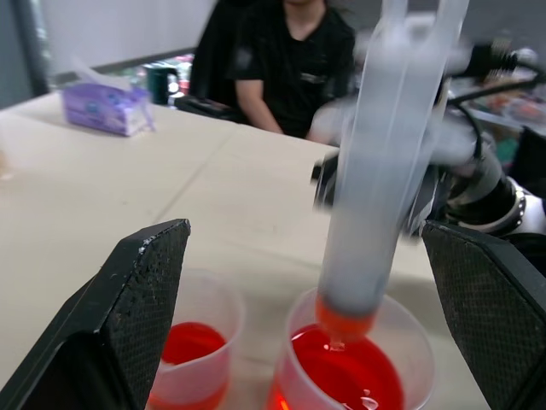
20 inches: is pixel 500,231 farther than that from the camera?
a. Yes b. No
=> b. No
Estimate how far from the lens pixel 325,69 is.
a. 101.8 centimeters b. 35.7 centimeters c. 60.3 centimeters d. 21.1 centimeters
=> a. 101.8 centimeters
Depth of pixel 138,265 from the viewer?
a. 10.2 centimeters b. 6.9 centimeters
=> b. 6.9 centimeters
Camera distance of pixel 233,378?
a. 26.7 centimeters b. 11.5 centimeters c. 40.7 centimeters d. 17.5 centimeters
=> a. 26.7 centimeters
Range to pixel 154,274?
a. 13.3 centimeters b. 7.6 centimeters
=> b. 7.6 centimeters
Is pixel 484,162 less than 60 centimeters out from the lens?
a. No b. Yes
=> b. Yes
